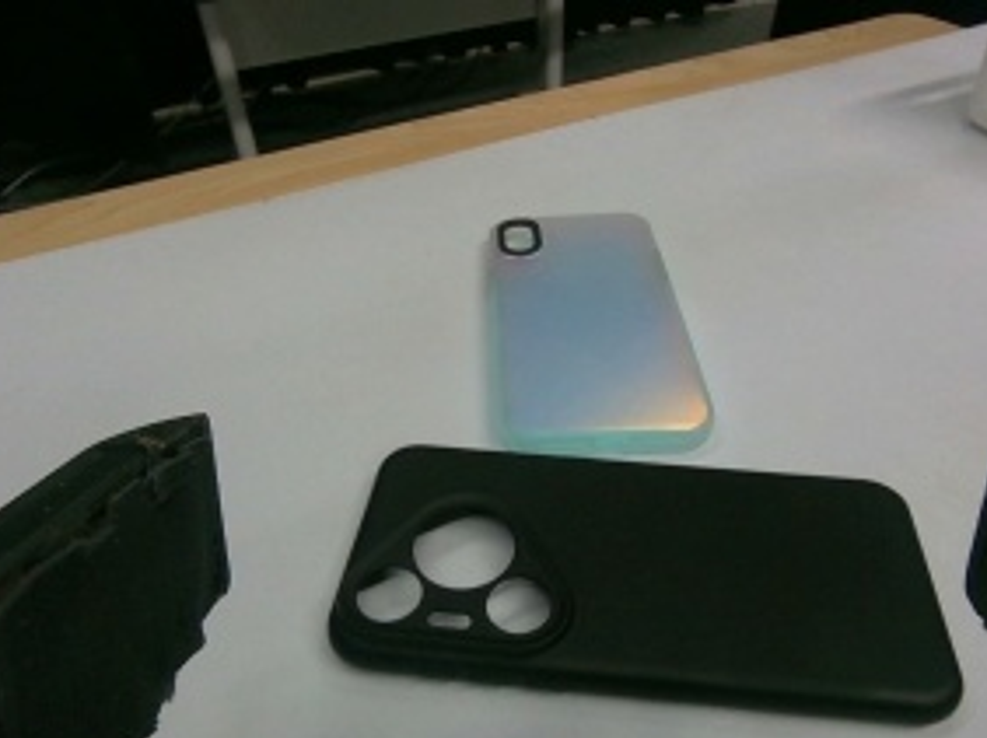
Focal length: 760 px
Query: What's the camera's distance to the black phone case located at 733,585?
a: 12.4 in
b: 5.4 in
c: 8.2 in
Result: c
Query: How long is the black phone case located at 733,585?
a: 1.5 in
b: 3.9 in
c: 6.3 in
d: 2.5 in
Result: c
